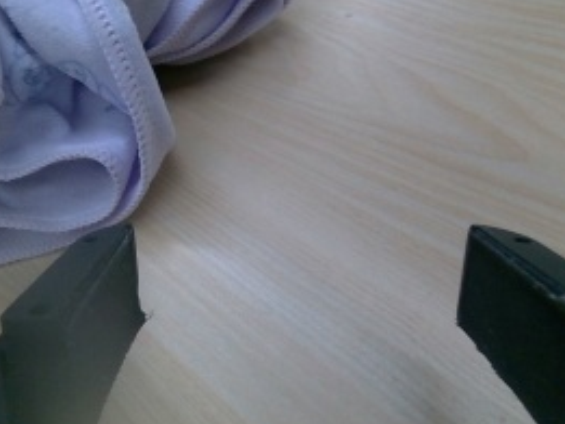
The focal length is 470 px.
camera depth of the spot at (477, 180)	17.0 centimetres.
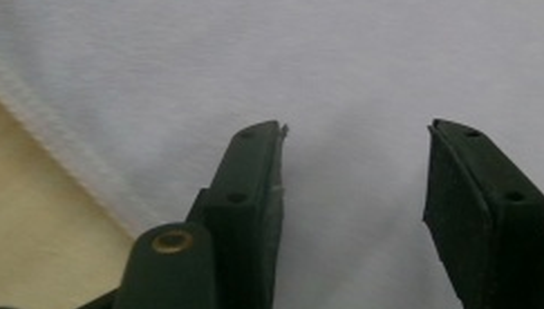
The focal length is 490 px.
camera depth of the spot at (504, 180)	7.4 centimetres.
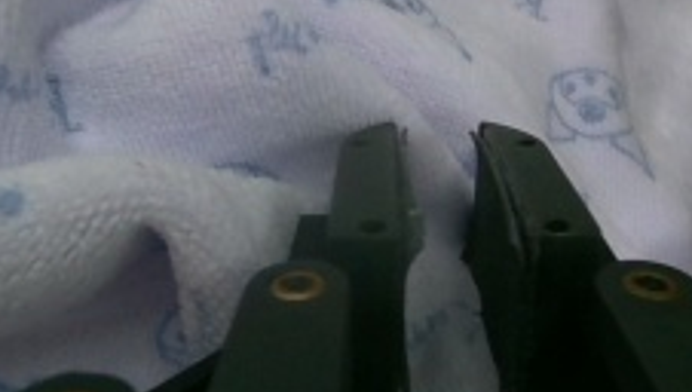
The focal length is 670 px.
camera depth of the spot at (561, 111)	13.2 centimetres.
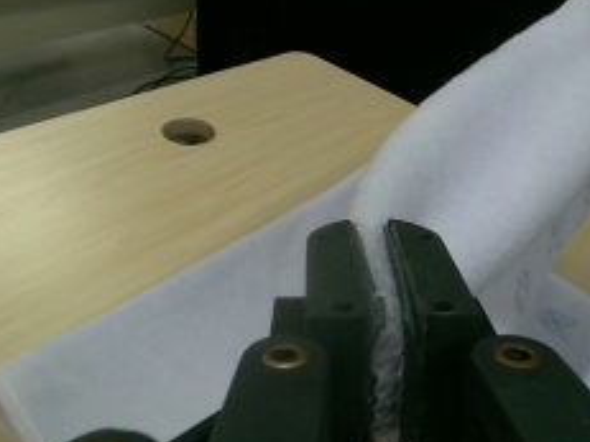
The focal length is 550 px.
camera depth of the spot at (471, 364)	6.8 centimetres.
